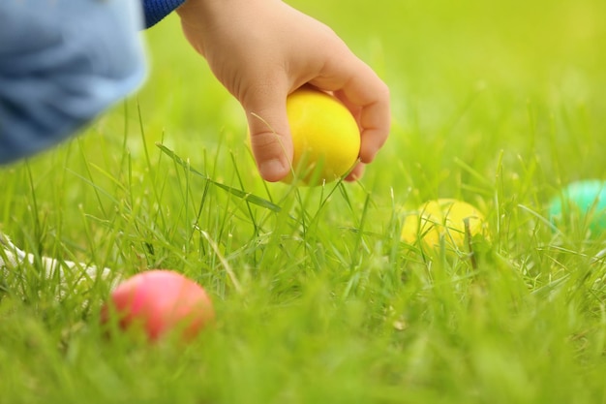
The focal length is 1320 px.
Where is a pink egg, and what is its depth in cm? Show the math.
Position in the image: (160, 304)
Endpoints: (108, 301), (213, 309)
Size in the image = √((213 - 108)² + (309 - 301)²) = 105 px
Real size ≈ 5.1 cm
Distance from the camera = focal length × real size / size in the image = 1320 × 5.1 / 105 = 64.1 cm
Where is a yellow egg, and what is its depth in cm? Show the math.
Position in the image: (320, 137)
Endpoints: (312, 88), (329, 181)
Size in the image = √((329 - 312)² + (181 - 88)²) = 95 px
Real size ≈ 5.3 cm
Distance from the camera = focal length × real size / size in the image = 1320 × 5.3 / 95 = 73.6 cm
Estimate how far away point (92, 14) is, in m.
0.60
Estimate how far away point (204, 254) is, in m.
0.73
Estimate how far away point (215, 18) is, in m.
0.72
